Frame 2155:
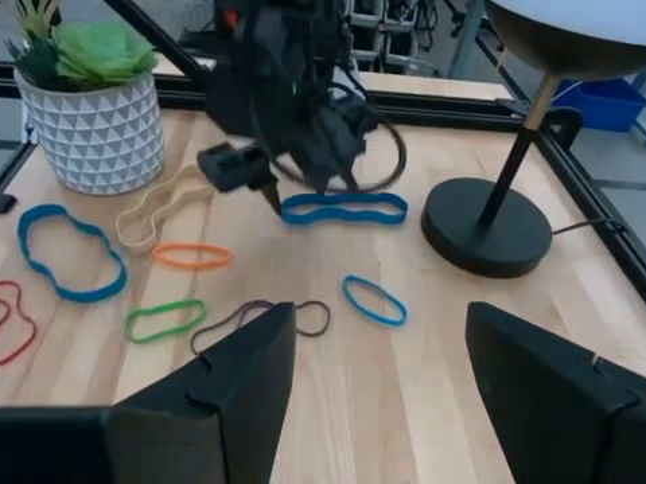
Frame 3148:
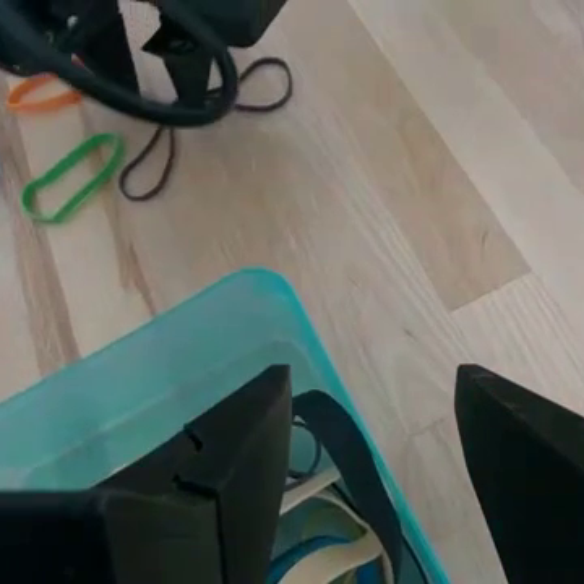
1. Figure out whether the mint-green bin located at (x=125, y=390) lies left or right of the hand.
Left, as far as I can tell.
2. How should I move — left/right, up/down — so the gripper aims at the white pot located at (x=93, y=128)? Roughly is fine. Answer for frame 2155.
Just 258 millimeters left and 12 millimeters up.
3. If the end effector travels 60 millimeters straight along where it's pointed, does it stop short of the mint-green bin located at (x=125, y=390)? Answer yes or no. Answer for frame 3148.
Yes
